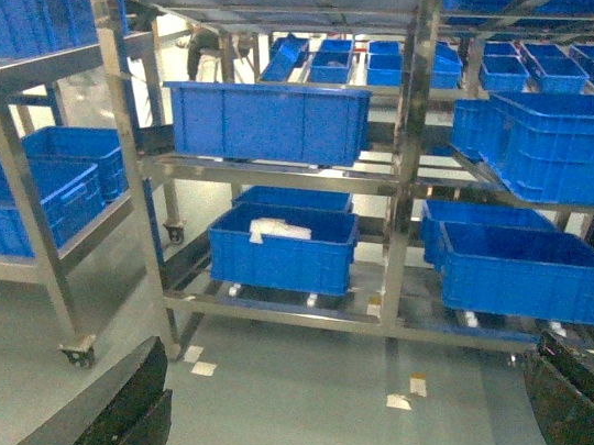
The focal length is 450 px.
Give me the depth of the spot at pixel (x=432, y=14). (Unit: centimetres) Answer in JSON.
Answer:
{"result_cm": 81.7}
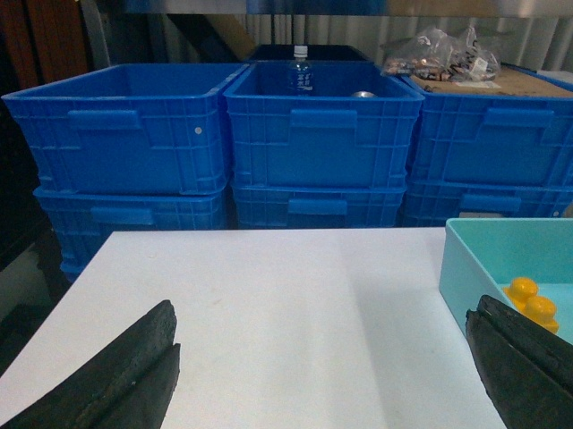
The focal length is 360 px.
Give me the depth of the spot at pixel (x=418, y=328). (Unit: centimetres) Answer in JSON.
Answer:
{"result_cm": 42.1}
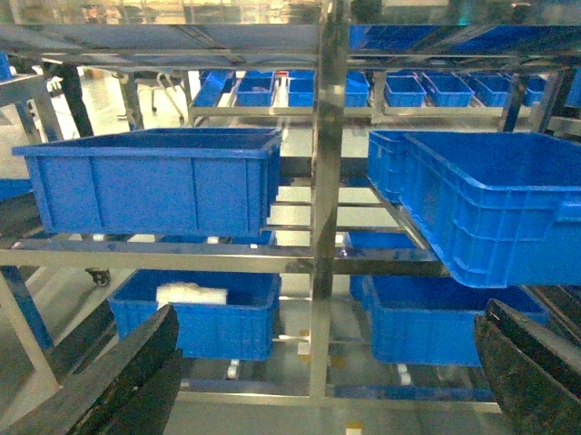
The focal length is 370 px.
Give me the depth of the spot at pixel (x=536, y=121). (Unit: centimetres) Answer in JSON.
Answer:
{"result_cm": 116.7}
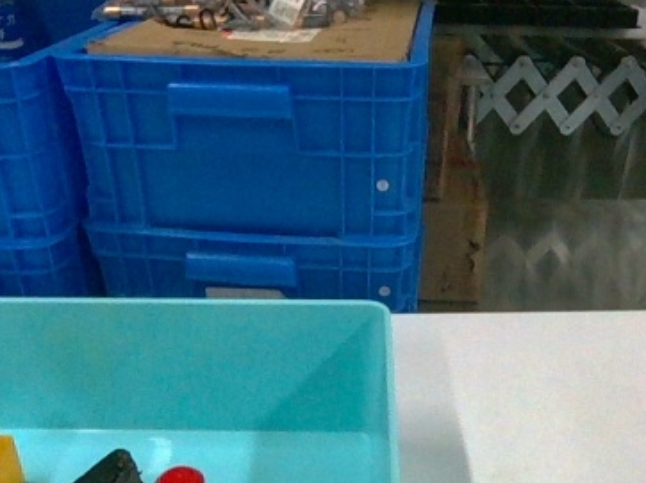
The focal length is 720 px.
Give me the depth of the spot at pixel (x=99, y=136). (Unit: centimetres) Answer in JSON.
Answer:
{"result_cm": 65.9}
